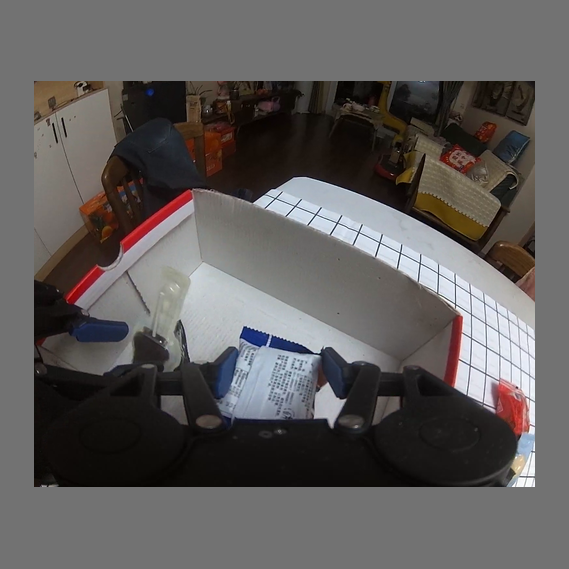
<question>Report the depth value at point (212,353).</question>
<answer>22.9 centimetres</answer>
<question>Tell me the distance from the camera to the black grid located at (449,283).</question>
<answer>33.6 centimetres</answer>
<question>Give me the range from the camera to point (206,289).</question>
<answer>27.4 centimetres</answer>
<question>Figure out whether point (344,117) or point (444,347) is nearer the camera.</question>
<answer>point (444,347)</answer>
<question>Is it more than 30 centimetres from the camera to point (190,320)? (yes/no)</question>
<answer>no</answer>
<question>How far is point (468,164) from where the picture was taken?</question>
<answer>152.8 centimetres</answer>
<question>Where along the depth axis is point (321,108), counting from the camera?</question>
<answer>365.6 centimetres</answer>
